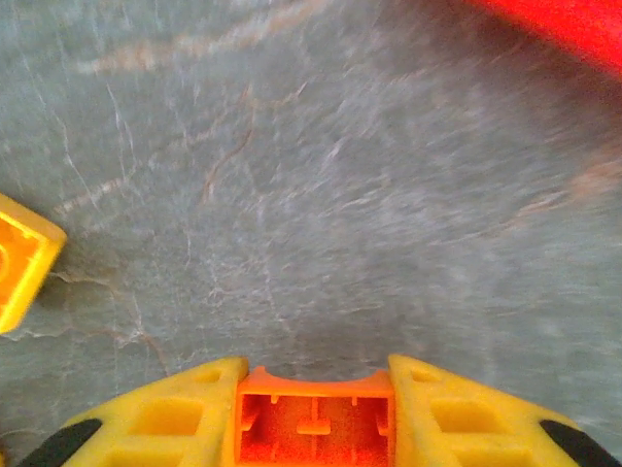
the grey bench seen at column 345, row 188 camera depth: 5.2 in
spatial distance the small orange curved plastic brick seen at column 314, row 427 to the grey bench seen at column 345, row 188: 2.9 in
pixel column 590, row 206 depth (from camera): 4.8 in
